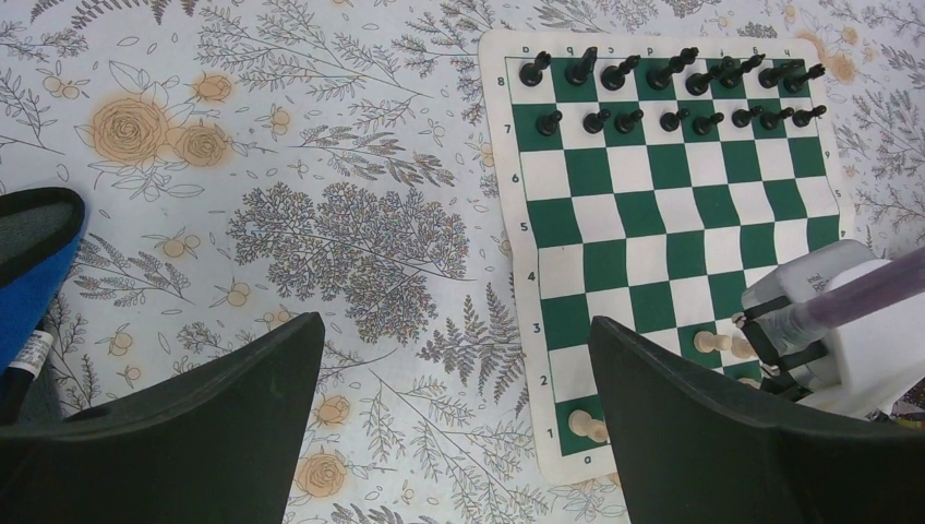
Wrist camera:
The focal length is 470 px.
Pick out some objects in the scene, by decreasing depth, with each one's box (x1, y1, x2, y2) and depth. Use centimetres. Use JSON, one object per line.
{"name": "black chess piece", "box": [783, 63, 826, 94], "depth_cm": 41.7}
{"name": "black chess piece", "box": [759, 60, 804, 88], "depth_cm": 40.9}
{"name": "black chess piece", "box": [760, 107, 794, 130], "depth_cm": 40.4}
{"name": "black chess piece", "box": [719, 53, 765, 88], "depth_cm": 39.6}
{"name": "black chess piece", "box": [732, 105, 764, 128], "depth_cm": 39.5}
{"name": "black chess piece", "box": [685, 57, 734, 96], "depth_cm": 38.7}
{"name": "black chess piece", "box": [693, 112, 724, 135], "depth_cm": 38.4}
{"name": "black chess piece", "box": [660, 108, 690, 132], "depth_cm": 37.8}
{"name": "black chess piece", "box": [647, 47, 699, 91], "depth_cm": 37.7}
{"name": "green white chessboard", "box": [480, 31, 853, 484], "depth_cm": 36.7}
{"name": "black chess piece", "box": [615, 109, 644, 134], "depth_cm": 36.5}
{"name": "black chess piece", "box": [600, 55, 641, 91], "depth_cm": 36.5}
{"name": "black chess piece", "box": [582, 109, 611, 134], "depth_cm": 35.9}
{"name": "white chess piece", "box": [694, 331, 733, 353], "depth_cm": 35.8}
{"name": "black chess piece", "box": [565, 47, 598, 86], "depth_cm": 35.7}
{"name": "black chess piece", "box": [536, 110, 563, 136], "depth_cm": 34.7}
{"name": "black chess piece", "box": [519, 51, 551, 87], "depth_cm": 34.7}
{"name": "white chess piece", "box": [568, 410, 609, 443], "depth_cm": 32.7}

